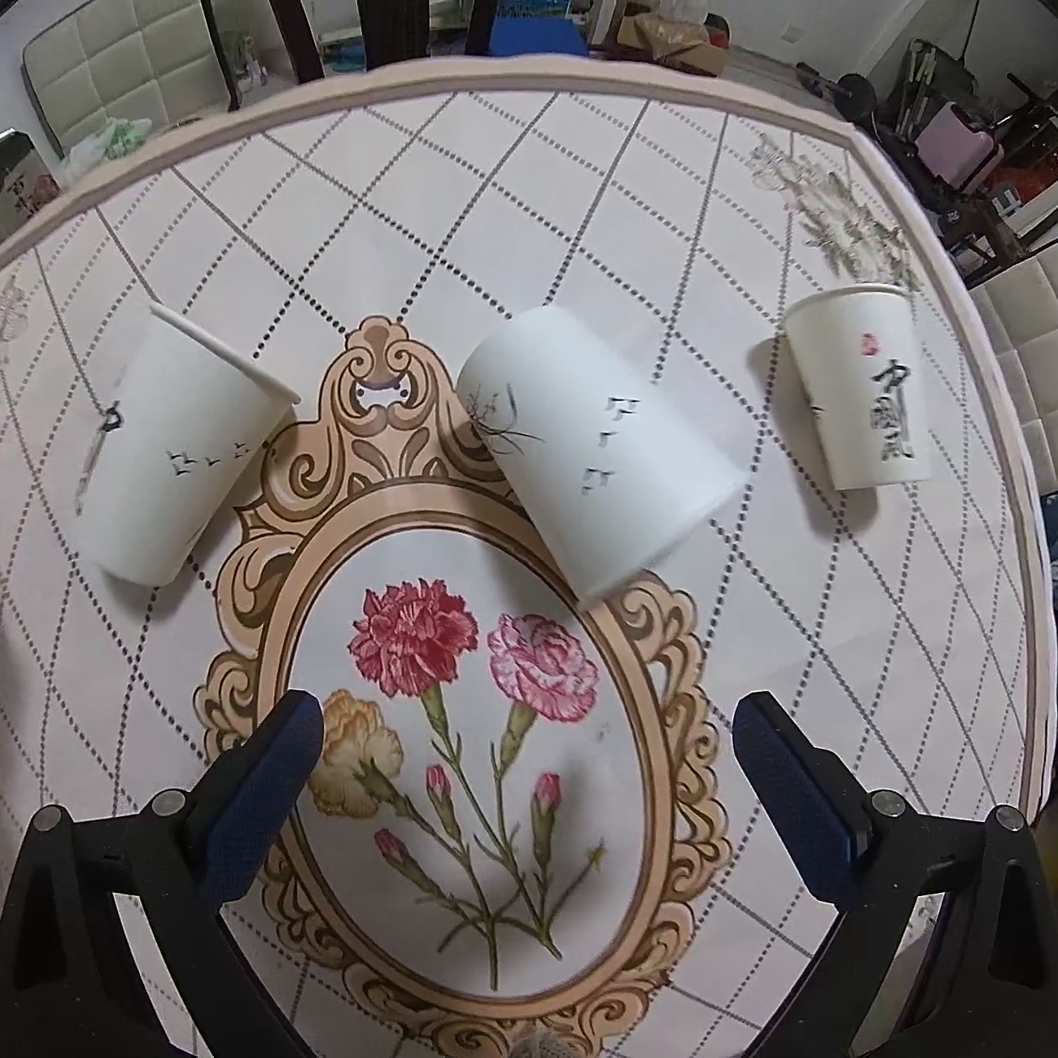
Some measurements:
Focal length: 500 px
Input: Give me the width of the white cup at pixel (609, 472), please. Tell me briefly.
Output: In reality, the white cup at pixel (609, 472) is 5.6cm wide.
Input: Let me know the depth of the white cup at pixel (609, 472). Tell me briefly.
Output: The white cup at pixel (609, 472) lies at roughly 13.8cm from the camera.
